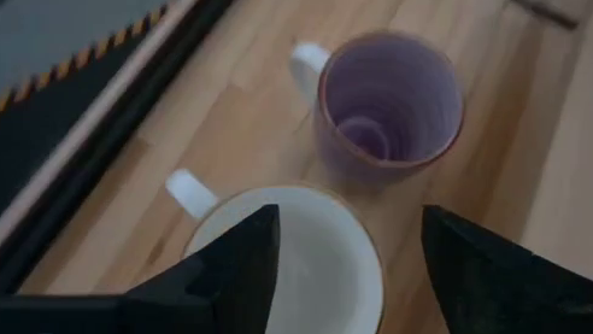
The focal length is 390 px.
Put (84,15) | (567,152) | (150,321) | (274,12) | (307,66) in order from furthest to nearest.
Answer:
(84,15)
(274,12)
(307,66)
(567,152)
(150,321)

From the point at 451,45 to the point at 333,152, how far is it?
193mm

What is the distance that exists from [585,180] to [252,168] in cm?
21.3

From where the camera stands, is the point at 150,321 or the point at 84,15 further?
the point at 84,15

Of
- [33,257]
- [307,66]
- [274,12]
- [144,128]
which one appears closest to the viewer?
[307,66]

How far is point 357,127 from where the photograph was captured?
30.8 cm

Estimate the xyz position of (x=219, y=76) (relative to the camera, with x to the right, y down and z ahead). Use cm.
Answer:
(-6.2, -7.4, 32.3)

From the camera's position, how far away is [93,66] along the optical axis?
3.854ft

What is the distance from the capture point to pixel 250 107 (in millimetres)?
317

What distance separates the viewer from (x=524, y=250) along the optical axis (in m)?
0.075

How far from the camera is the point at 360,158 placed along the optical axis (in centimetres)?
20.5

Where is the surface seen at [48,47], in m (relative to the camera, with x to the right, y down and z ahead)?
(-0.743, -0.360, 1.206)

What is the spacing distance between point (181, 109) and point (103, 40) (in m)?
1.095

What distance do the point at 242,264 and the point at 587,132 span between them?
0.171 metres

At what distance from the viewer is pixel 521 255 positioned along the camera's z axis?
73 mm

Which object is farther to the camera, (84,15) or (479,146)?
(84,15)

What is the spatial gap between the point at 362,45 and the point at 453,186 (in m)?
0.149

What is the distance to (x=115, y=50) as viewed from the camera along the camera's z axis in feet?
3.922

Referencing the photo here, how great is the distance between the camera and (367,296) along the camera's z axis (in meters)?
0.171

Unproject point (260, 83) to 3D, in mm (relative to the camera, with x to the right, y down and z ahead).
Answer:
(-29, -69, 323)

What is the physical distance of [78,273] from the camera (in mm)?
274

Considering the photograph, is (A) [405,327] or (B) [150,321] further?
(A) [405,327]

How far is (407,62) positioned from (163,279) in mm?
213
